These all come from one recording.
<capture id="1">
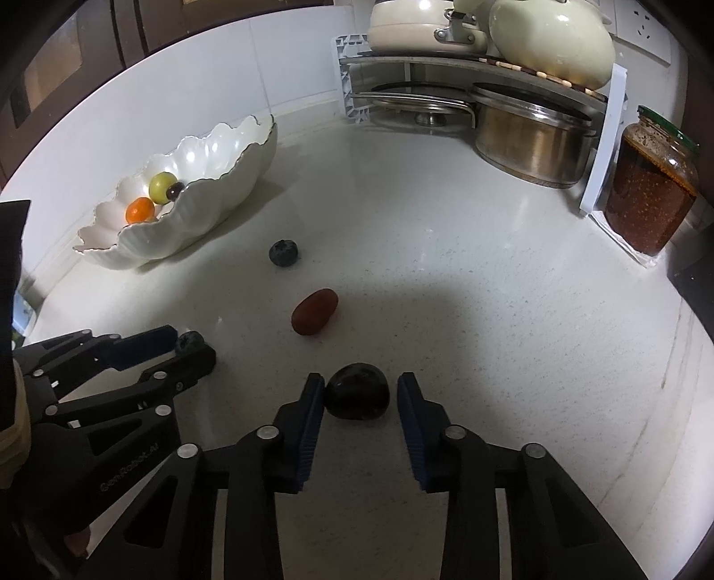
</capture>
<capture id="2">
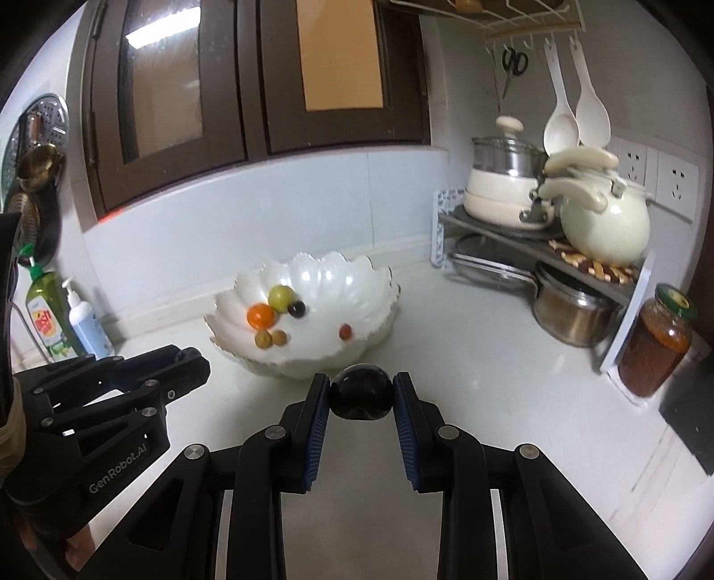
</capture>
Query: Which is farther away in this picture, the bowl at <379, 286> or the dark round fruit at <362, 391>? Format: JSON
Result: {"result": "bowl"}
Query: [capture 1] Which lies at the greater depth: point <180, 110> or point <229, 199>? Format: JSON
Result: {"result": "point <180, 110>"}
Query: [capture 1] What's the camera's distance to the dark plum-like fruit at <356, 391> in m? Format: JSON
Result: {"result_m": 0.114}
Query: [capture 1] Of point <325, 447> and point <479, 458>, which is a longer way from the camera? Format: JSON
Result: {"result": "point <325, 447>"}
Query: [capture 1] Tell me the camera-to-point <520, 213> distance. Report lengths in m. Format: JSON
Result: {"result_m": 0.215}
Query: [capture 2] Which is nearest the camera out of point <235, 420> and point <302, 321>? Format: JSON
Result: {"result": "point <235, 420>"}
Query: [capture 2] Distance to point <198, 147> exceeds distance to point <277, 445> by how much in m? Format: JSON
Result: {"result_m": 0.325}
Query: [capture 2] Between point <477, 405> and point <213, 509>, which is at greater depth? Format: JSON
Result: {"result": "point <477, 405>"}
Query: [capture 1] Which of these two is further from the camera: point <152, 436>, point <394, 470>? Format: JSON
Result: {"result": "point <394, 470>"}
